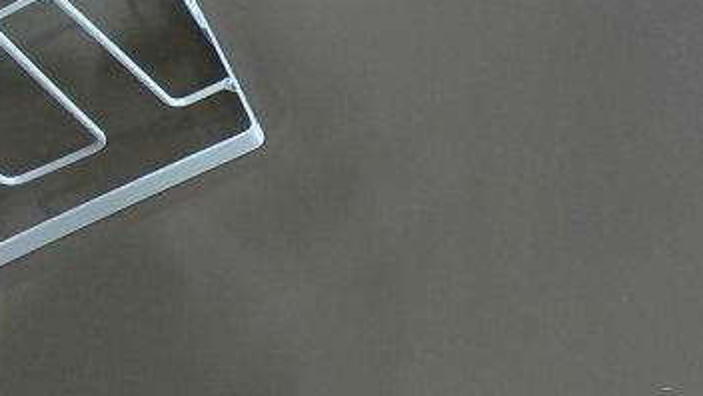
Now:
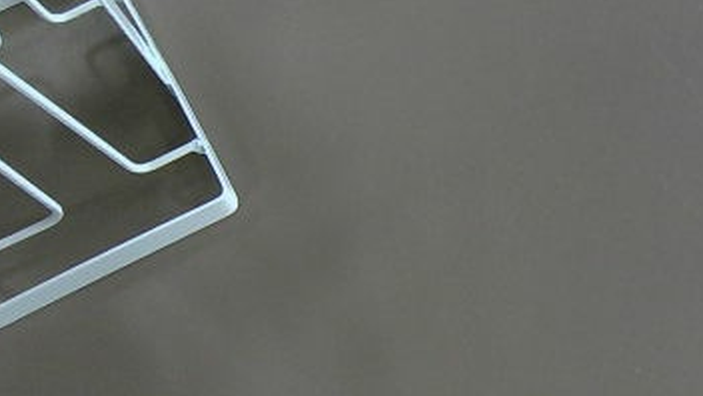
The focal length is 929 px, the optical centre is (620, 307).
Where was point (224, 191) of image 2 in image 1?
[252, 126]
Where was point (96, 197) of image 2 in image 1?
[136, 127]
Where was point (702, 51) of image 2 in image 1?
[693, 11]
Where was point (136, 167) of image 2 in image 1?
[173, 101]
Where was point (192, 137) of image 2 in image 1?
[224, 76]
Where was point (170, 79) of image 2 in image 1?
[205, 23]
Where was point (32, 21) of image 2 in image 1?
out of view
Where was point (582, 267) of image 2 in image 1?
[576, 204]
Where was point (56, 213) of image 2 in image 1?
[100, 140]
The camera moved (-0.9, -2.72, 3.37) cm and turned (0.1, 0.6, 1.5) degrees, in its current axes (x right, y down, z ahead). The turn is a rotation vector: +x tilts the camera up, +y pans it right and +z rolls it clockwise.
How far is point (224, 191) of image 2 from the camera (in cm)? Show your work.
Match in image 1: (252, 126)
Lens distortion: small
Without the rotation = (252, 126) rotated by (-0.1, -0.6, -1.5) degrees = (236, 137)
Parallax in y = 137 - 191 = -54 px
Pixels from centre = 137 - 307 = -170 px
Depth = (focal length · move down - pixels from centre · move ahead) / parallax = (929 · (-2.72) - (-170) · 3.37) / (-54) = (-2526.88 - (-572.9)) / (-54) = -1953.98 / (-54) = 36.2 cm
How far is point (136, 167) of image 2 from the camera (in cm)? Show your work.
Match in image 1: (173, 101)
Lens distortion: small
Without the rotation = (173, 101) rotated by (-0.1, -0.6, -1.5) degrees = (156, 114)
Parallax in y = 114 - 167 = -53 px
Pixels from centre = 114 - 307 = -193 px
Depth = (focal length · move down - pixels from centre · move ahead) / parallax = (929 · (-2.72) - (-193) · 3.37) / (-53) = (-2526.88 - (-650.41)) / (-53) = -1876.47 / (-53) = 35.4 cm
